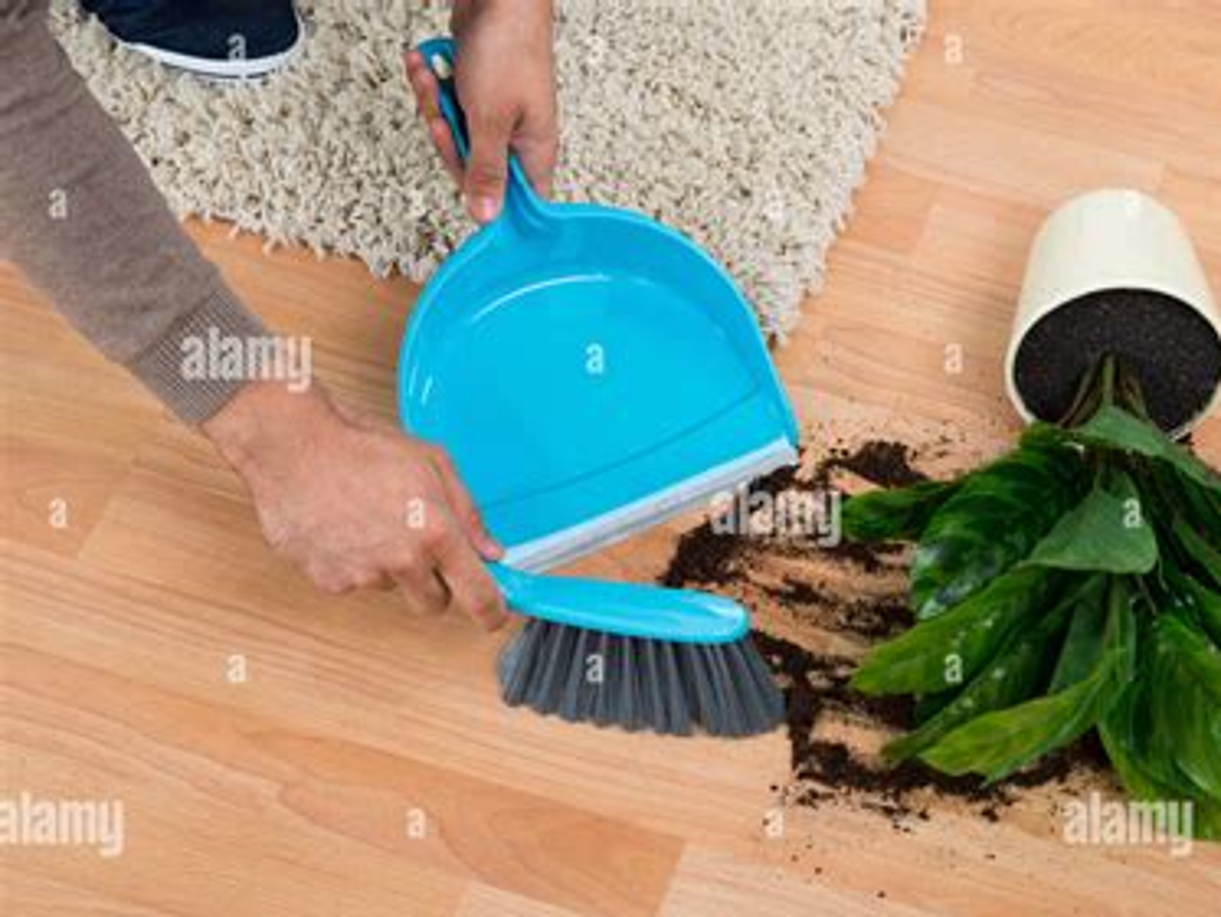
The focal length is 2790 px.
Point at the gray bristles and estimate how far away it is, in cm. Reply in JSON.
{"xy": [639, 682], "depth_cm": 166.4}
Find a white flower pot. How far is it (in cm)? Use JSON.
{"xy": [1117, 309], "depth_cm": 173.5}
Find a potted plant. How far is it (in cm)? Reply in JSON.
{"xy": [1117, 558], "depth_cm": 154.4}
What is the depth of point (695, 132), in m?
1.890
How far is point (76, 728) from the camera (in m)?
1.707
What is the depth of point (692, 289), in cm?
176.3
